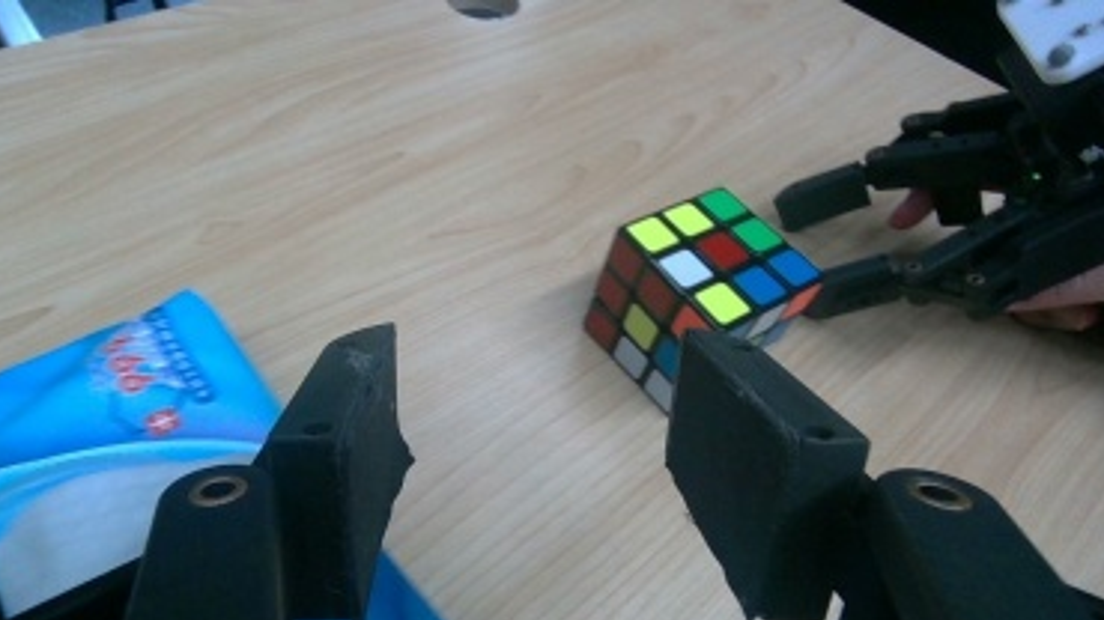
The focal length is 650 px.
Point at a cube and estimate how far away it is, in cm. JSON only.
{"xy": [702, 272], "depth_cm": 22.6}
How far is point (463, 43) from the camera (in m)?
0.402
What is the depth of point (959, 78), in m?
0.436
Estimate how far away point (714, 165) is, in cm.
35.5
